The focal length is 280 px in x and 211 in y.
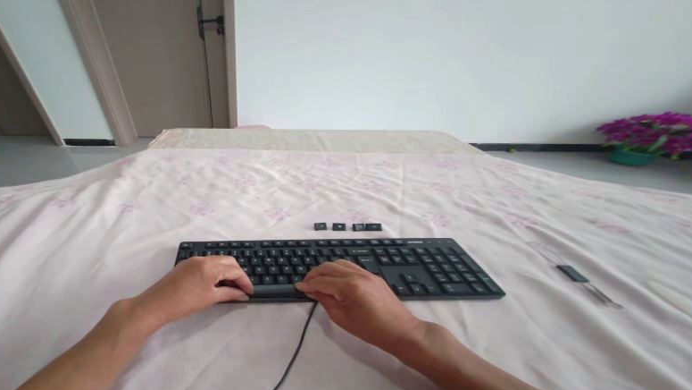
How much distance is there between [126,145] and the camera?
1690mm

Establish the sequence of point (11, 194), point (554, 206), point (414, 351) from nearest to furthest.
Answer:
point (414, 351) → point (11, 194) → point (554, 206)

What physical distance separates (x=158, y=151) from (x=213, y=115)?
1394 millimetres

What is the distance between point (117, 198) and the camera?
45.7 centimetres

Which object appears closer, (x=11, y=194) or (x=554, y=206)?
(x=11, y=194)

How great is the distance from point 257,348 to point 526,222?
0.567m

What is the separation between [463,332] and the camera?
0.385m

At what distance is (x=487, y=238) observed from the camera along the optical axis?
0.584m

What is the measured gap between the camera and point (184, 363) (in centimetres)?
24.8

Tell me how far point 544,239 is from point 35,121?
2620mm

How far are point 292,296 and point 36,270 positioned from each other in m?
0.377

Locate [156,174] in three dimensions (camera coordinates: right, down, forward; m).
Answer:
(-0.449, -0.072, 0.576)

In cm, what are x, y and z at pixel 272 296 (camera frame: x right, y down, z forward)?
(-9.2, 17.4, 34.8)

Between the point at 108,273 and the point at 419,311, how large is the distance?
0.427m

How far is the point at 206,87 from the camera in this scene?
1.705 metres

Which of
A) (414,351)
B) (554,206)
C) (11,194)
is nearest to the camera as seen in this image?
(414,351)

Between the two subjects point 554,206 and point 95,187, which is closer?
point 95,187

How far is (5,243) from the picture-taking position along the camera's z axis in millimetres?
292

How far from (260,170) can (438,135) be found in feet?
2.248

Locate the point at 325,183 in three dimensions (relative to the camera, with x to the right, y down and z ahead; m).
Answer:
(-0.051, -0.036, 0.667)

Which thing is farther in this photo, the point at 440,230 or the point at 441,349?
the point at 440,230

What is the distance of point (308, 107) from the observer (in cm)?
193.9

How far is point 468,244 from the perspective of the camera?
55.8 centimetres
